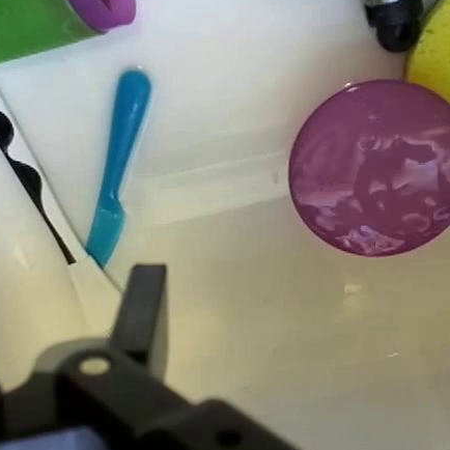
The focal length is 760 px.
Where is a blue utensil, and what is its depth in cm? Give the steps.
Location: (133, 85)
Edge pixels: (98, 263), (137, 71)
Size in pixels = sqrt((137 - 98)^2 + (263 - 71)^2) = 196 px
Real size: about 14.6 cm
Depth = focal length * real size / size in pixels = 760 * 14.6 / 196 = 56.6 cm
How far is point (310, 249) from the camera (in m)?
0.56
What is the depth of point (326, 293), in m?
0.57
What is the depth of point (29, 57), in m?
0.52
